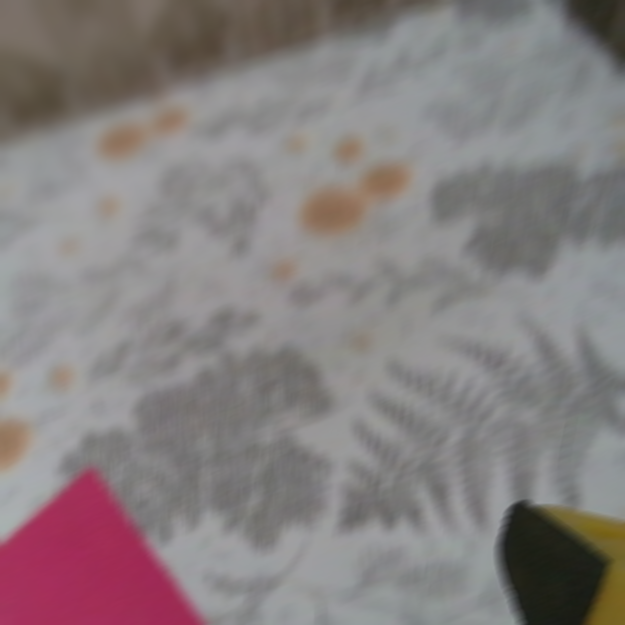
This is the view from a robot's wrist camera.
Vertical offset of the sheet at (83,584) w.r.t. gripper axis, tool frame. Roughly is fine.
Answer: 15 centimetres down.
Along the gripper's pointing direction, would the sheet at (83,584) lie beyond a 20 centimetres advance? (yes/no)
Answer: No.
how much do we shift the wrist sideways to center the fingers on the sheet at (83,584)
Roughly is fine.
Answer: 8 centimetres left.
